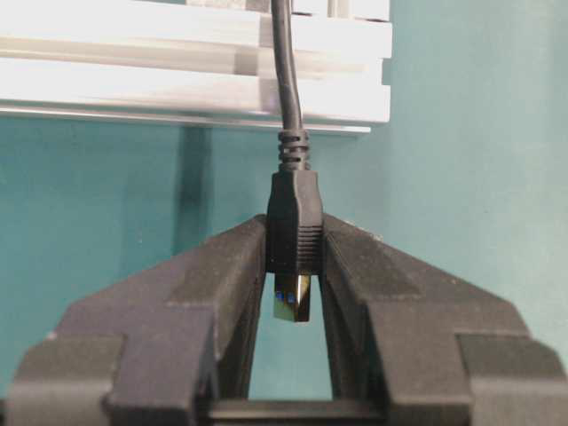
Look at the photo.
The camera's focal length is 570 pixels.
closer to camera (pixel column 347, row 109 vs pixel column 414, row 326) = pixel column 414, row 326
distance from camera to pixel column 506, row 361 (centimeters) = 7.1
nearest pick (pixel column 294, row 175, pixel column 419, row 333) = pixel column 419, row 333
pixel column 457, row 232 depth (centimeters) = 19.5
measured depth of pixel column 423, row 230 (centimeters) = 19.3
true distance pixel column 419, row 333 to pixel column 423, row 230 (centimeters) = 12.2
